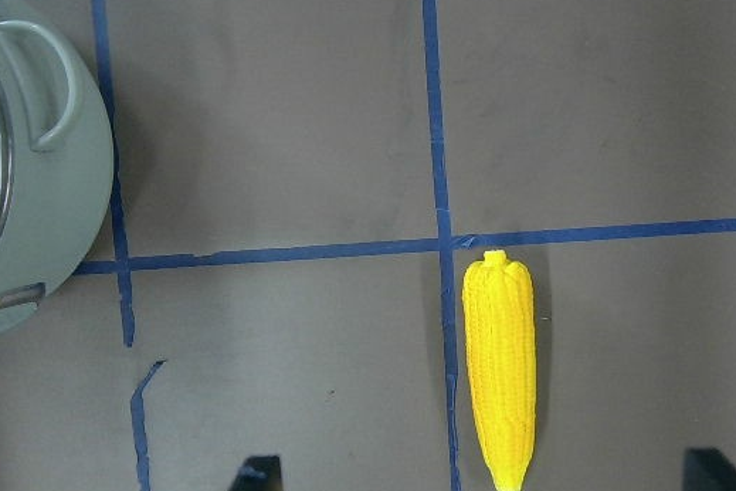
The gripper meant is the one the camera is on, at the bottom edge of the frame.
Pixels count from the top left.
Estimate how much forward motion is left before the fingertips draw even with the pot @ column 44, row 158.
8.9in

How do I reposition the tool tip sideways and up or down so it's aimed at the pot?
9.3in to the left, then 3.0in up

